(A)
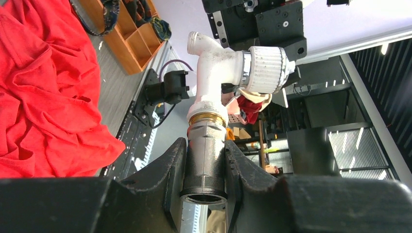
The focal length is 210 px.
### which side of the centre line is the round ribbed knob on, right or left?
right

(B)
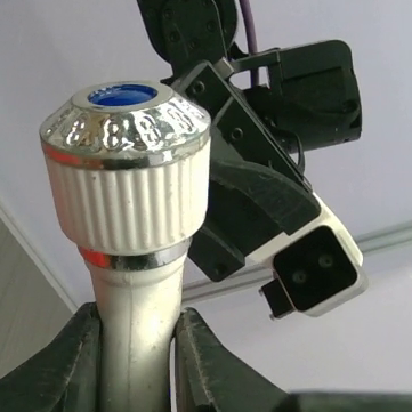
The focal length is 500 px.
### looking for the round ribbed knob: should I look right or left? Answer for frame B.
left

